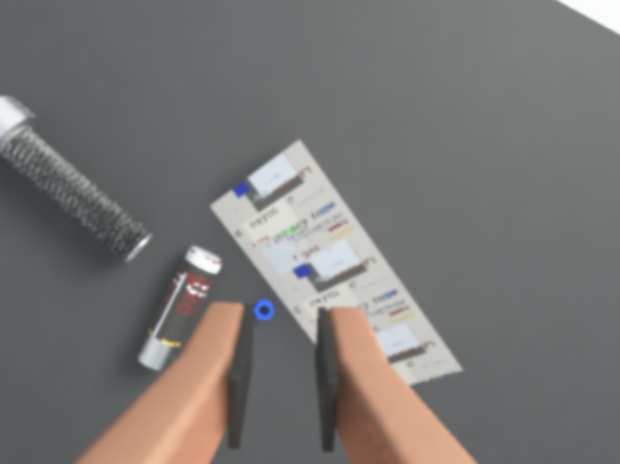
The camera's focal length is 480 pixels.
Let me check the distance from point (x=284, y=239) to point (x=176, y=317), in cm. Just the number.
6.8
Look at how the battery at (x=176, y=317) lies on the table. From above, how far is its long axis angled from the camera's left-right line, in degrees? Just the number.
62
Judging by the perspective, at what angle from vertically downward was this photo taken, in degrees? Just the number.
11
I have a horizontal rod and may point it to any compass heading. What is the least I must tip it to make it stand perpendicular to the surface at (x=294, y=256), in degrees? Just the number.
53
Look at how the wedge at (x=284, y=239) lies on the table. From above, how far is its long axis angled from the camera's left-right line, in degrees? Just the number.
54
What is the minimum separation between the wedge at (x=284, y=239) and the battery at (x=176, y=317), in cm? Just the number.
1.4
